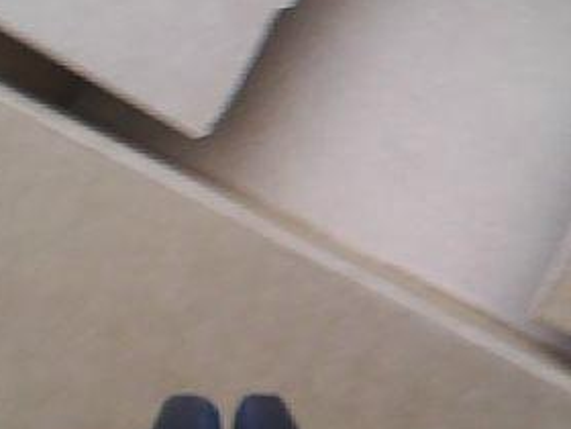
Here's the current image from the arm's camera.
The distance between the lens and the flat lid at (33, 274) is 329 mm.
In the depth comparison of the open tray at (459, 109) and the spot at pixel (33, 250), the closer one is the spot at pixel (33, 250).
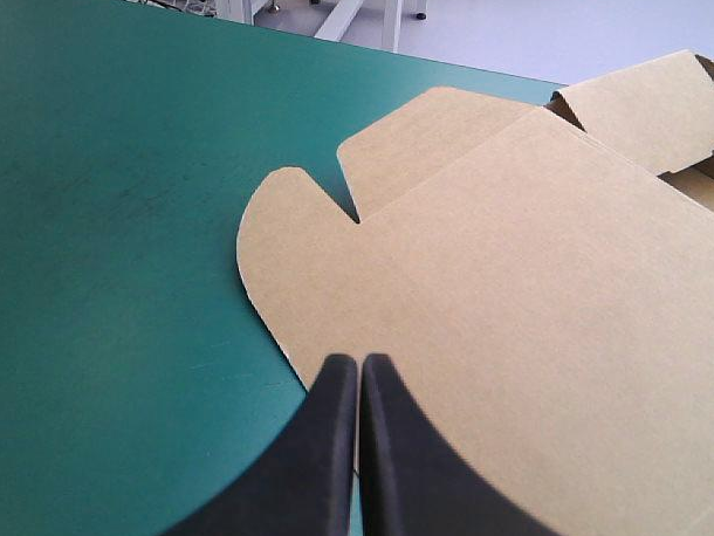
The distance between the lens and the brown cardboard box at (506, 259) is 398 mm.
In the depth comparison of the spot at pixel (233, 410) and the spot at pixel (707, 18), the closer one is the spot at pixel (233, 410).
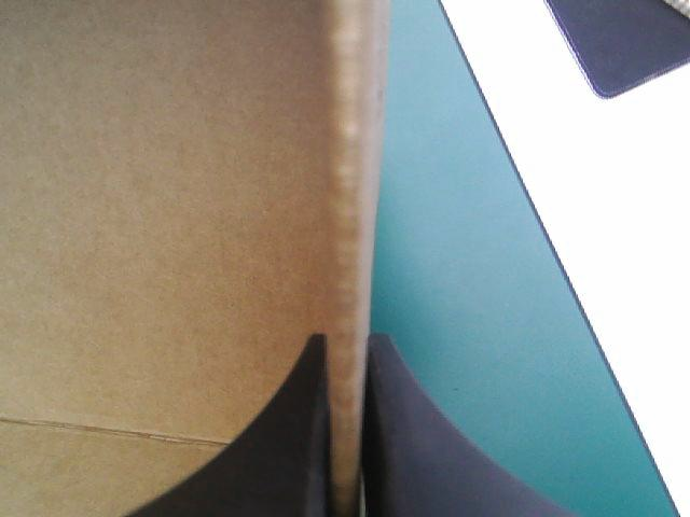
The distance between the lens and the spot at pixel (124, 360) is 210 mm.
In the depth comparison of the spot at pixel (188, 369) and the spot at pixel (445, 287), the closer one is the spot at pixel (188, 369).
